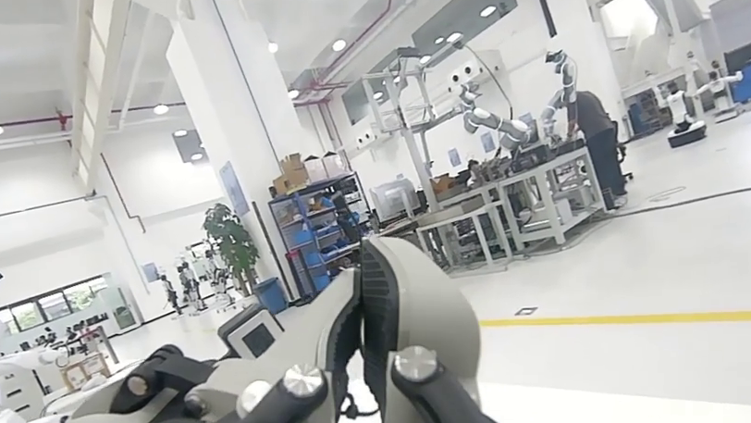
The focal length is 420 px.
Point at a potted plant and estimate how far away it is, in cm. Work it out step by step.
Pixel: (226, 230)
Endpoints: (212, 207), (256, 281)
Span in the image = sqrt((256 - 212)**2 + (281 - 207)**2) = 86 px
True span ~ 97.4 cm
Distance from the camera = focal length * true span / span in the image = 420 * 97.4 / 86 = 475.7 cm
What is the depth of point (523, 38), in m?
6.250
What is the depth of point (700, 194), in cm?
374.3
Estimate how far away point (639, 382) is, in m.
1.643
